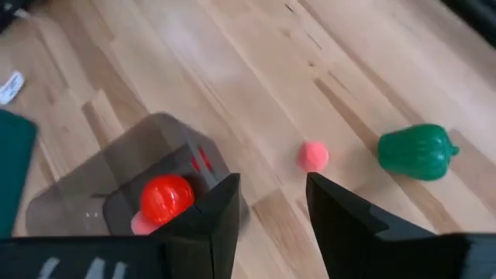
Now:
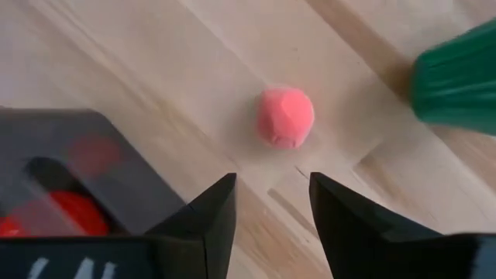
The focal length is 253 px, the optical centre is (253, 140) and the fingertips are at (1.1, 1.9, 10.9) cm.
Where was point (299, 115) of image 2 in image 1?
[319, 155]
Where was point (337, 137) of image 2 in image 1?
[340, 173]
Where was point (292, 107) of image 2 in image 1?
[316, 150]
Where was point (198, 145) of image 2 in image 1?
[261, 167]
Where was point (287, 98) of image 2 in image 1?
[315, 145]
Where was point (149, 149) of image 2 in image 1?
[233, 165]
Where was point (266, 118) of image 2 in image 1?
[302, 155]
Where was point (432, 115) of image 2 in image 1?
[386, 165]
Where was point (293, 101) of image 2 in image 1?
[317, 147]
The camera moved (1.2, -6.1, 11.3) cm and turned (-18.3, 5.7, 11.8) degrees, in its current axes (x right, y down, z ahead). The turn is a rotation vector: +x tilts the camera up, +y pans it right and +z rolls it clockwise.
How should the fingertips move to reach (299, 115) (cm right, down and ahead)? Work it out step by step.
Same point in image 1: (319, 155)
Lens distortion: small
Corrected for the turn = (319, 155) rotated by (18.3, -5.7, -11.8) degrees = (288, 62)
Parallax in y = 62 - 115 = -53 px
Pixels from centre = 62 - 140 = -78 px
Depth = (focal length × move down - pixels from centre × move ahead) / parallax = (253 × (-6.1) - (-78) × 11.3) / (-53) = (-1543.3 - (-881.4)) / (-53) = -661.9 / (-53) = 12.5 cm
Right of the camera = (x - centre x) × depth / focal length = (299 - 253) × 12.5 / 253 = 2.3 cm
Down from the camera = (y - centre y) × depth / focal length = (115 - 140) × 12.5 / 253 = -1.2 cm
Offset = (right, down, depth) - fingertips = (2.3, -1.2, 12.5) - (1.1, 1.9, 10.9) = (1.2, -3.1, 1.6) cm
Between the fingers? no
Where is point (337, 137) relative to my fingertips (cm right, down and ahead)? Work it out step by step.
Same point in image 1: (340, 173)
Lens distortion: small
Corrected for the turn = (340, 173) rotated by (18.3, -5.7, -11.8) degrees = (311, 76)
Parallax in y = 76 - 137 = -61 px
Pixels from centre = 76 - 140 = -64 px
Depth = (focal length × move down - pixels from centre × move ahead) / parallax = (253 × (-6.1) - (-64) × 11.3) / (-61) = (-1543.3 - (-723.2)) / (-61) = -820.1 / (-61) = 13.4 cm
Right of the camera = (x - centre x) × depth / focal length = (337 - 253) × 13.4 / 253 = 4.4 cm
Down from the camera = (y - centre y) × depth / focal length = (137 - 140) × 13.4 / 253 = -0.2 cm
Offset = (right, down, depth) - fingertips = (4.4, -0.2, 13.4) - (1.1, 1.9, 10.9) = (3.3, -2.1, 2.5) cm
Between the fingers? no
